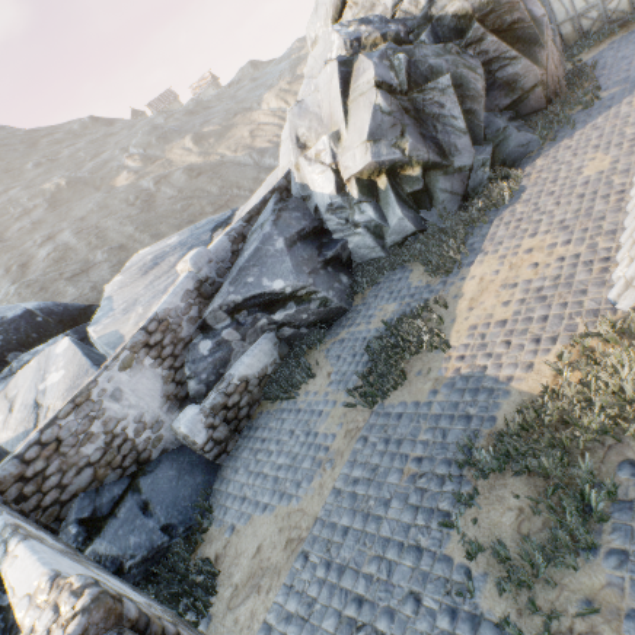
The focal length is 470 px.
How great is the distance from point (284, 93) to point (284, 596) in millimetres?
63688

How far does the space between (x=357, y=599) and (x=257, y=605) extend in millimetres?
1747

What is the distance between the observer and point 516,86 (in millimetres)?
12657

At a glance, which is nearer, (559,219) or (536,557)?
(536,557)

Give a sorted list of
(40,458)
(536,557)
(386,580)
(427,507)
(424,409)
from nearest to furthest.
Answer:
1. (536,557)
2. (386,580)
3. (427,507)
4. (424,409)
5. (40,458)

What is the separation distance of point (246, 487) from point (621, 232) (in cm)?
807

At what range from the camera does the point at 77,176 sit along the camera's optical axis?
6420cm

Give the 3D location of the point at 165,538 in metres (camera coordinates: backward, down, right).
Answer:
(-8.59, 3.96, -2.69)

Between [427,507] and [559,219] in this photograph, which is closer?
[427,507]

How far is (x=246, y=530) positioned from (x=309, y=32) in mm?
15032

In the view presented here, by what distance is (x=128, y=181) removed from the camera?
195 feet

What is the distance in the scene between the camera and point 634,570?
13.4ft

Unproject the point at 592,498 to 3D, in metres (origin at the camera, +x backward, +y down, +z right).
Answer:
(-4.60, 1.88, 2.86)

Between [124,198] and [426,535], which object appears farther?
[124,198]

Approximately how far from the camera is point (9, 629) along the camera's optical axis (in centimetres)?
801

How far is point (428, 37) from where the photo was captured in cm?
1235

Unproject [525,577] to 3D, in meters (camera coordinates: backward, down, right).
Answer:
(-4.40, 2.55, 2.05)

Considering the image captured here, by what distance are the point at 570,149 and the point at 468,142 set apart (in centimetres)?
241

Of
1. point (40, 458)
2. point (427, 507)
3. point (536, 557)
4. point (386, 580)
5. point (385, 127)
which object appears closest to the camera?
point (536, 557)

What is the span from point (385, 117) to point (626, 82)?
6393 millimetres

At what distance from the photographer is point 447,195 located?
1175 cm

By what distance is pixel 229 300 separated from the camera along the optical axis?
11066 millimetres

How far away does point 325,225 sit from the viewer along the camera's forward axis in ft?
44.1
